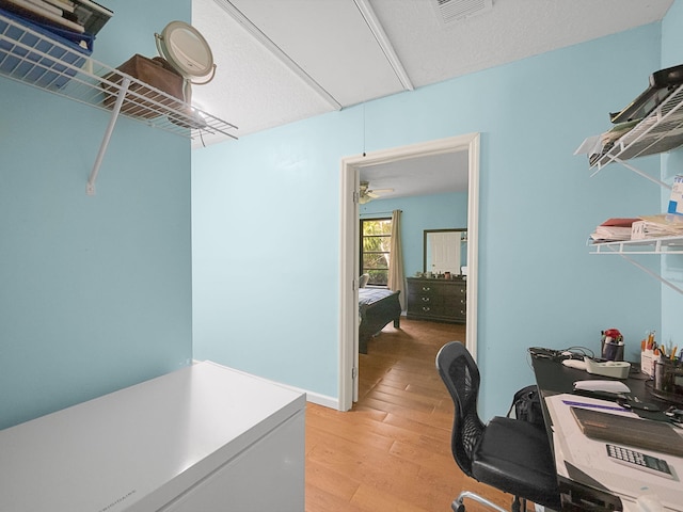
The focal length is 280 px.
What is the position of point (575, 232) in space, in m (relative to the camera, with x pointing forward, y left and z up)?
(1.67, -1.40, 0.14)

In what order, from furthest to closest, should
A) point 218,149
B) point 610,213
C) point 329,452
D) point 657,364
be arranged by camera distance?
1. point 218,149
2. point 329,452
3. point 610,213
4. point 657,364

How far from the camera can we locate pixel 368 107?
2.29 metres

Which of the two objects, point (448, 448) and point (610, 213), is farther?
point (448, 448)

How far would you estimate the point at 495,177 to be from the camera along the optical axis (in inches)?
73.6

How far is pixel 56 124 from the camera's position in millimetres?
834

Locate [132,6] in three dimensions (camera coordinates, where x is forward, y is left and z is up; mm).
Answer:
(1013, 757, 904)

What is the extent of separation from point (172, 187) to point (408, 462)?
210cm

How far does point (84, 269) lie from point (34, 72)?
0.55m

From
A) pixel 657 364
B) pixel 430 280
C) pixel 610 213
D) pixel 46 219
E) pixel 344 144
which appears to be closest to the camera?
pixel 46 219

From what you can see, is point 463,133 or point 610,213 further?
point 463,133

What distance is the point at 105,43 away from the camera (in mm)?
938

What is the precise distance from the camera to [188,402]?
0.86 meters

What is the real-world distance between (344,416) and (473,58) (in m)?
2.79

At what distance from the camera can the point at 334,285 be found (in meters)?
2.46

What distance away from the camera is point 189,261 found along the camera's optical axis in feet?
3.97

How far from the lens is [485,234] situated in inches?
75.4

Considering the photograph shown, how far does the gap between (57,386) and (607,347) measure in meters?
2.32

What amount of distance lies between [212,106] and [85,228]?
6.22 ft

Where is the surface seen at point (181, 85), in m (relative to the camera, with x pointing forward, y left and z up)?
(0.92, 0.53, 0.56)

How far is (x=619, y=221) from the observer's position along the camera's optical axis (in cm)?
122

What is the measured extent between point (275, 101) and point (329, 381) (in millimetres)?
2426

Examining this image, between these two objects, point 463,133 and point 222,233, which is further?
point 222,233
